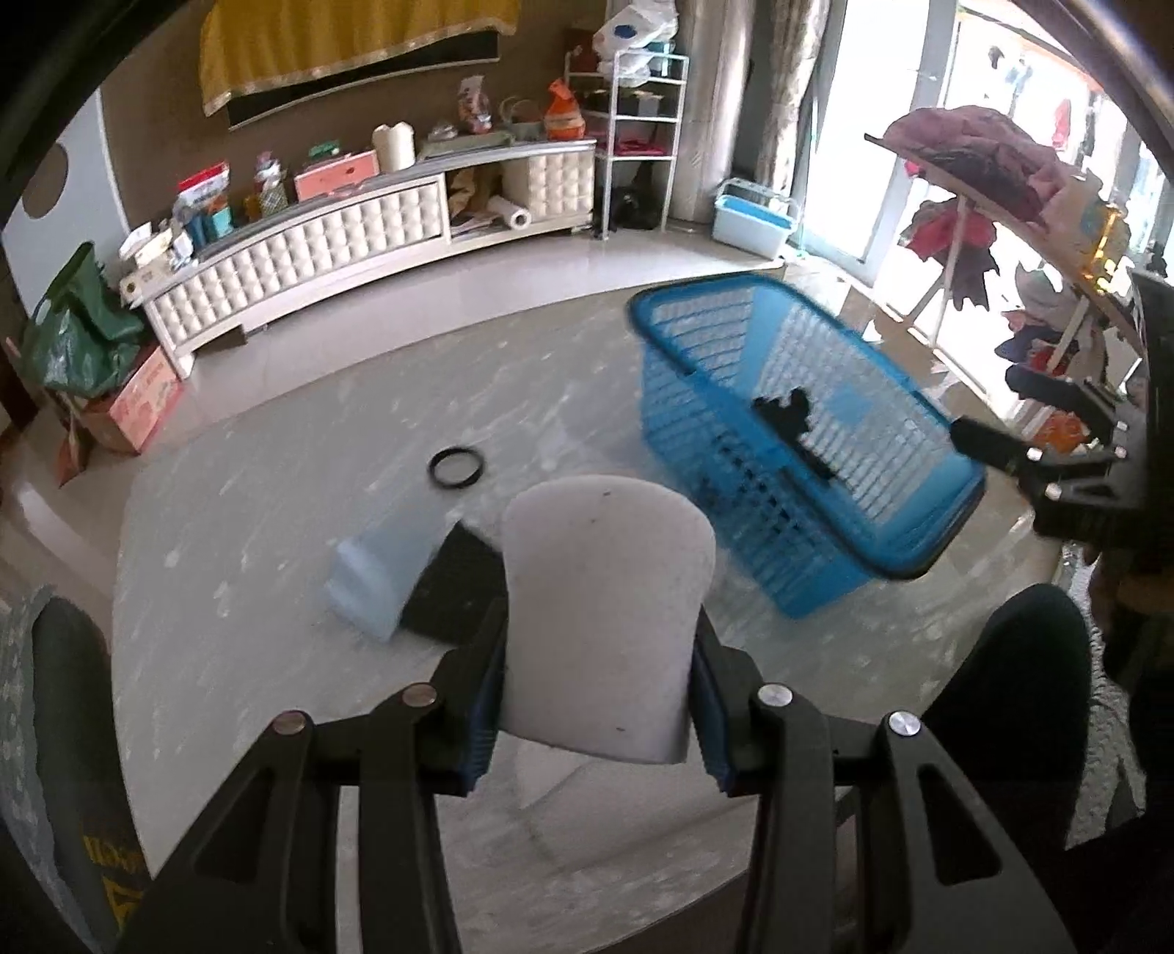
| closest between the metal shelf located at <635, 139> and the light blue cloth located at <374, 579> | light blue cloth |
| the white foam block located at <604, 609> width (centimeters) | 4.3 |
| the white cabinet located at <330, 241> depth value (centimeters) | 107.6 |
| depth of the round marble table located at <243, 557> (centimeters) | 29.5 |
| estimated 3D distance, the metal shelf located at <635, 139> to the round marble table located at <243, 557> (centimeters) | 185.1 |
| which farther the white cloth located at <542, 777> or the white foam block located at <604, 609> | white cloth |
